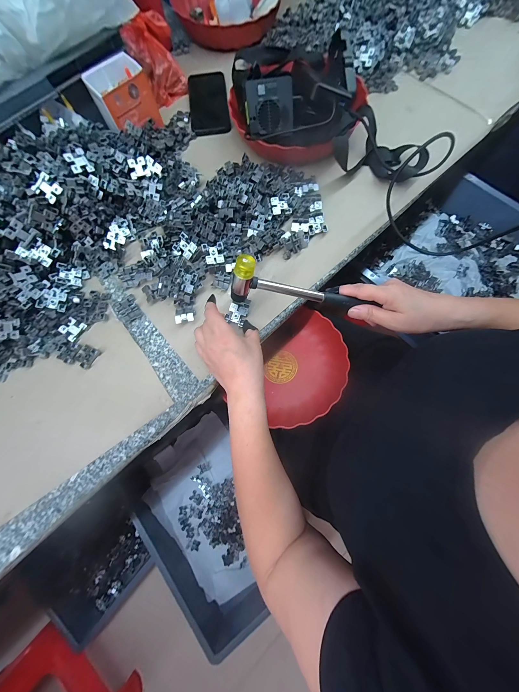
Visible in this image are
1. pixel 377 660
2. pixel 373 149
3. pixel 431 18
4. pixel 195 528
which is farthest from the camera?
pixel 195 528

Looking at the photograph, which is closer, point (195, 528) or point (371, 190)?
point (371, 190)

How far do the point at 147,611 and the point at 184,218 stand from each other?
1685 millimetres

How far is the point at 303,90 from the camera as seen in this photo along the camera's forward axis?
395mm

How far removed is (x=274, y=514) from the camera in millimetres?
266

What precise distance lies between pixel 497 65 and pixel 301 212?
60.9cm

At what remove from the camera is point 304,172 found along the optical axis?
421 mm

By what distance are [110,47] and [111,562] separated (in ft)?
4.83

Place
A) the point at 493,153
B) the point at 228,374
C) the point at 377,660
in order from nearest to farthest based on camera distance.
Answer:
the point at 377,660 < the point at 228,374 < the point at 493,153

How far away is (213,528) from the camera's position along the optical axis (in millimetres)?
856

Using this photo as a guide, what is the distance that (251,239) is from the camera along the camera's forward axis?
36.6cm

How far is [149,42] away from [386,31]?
49.0cm

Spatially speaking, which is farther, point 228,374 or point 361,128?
point 361,128

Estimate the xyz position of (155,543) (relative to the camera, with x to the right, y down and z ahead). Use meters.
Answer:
(-0.351, 0.664, 0.788)

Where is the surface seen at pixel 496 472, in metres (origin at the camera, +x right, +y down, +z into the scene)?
(0.148, 0.079, 0.144)

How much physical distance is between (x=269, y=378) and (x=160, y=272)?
0.28 meters

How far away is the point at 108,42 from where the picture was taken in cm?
37.8

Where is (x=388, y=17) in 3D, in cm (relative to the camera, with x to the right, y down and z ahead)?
(27.0, -68.7, 48.1)

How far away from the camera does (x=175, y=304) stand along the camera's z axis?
0.37 metres

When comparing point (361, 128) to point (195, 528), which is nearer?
point (361, 128)

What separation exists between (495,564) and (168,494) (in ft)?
3.27

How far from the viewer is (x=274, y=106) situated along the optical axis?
0.38m

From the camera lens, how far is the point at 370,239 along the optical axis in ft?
1.31
